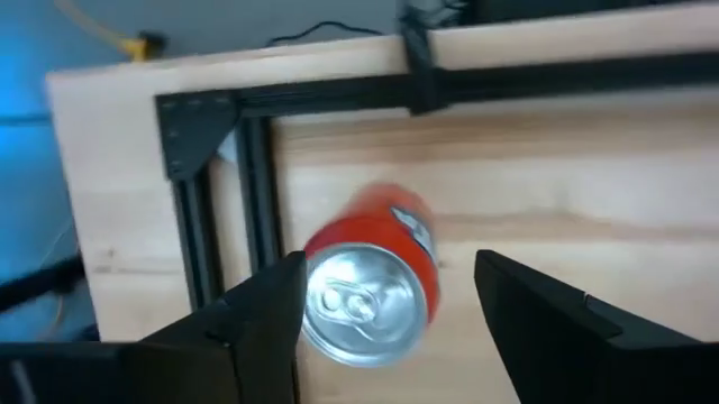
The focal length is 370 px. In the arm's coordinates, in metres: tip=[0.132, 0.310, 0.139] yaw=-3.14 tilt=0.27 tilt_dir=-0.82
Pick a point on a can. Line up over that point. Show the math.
Can: at (373, 282)
Where the gripper would land: (405, 238)
Error right in the picture ≈ -0.011 m
Error up in the picture ≈ -0.016 m
Picture right, in the arm's axes = (cos(yaw), sin(yaw)) = (cos(-3.14), sin(-3.14)) = (-1.000, -0.002)
Picture up, in the arm's axes = (-sin(yaw), cos(yaw)) = (0.002, -1.000)
Move = error right × picture right + error up × picture up = -0.011 × (-1.000, -0.002) + (-0.016) × (0.002, -1.000) = (0.011, 0.016) m
Target = tip + move = (0.132, 0.310) + (0.011, 0.016) = (0.143, 0.326) m
Length of the move = √(0.011² + 0.016²) = 0.019 m
Lined up already (within 0.02 m)? 0.019 < 0.02, so yes
